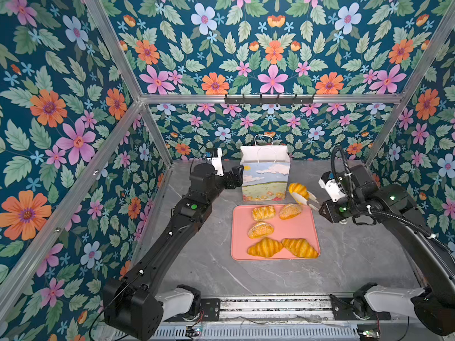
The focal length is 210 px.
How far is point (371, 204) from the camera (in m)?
0.453
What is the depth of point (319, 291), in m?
0.806
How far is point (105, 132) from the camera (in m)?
0.778
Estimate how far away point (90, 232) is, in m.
0.717
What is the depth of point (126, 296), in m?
0.452
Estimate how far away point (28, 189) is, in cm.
51.9
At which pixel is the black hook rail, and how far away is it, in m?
(261, 99), 0.923 m
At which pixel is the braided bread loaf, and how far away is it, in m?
(259, 213), 0.963 m
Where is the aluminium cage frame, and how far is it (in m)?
(28, 263), 0.485 m
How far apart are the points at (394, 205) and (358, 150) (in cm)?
86.4
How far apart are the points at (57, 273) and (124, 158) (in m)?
0.465
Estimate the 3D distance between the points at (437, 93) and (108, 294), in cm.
117.5
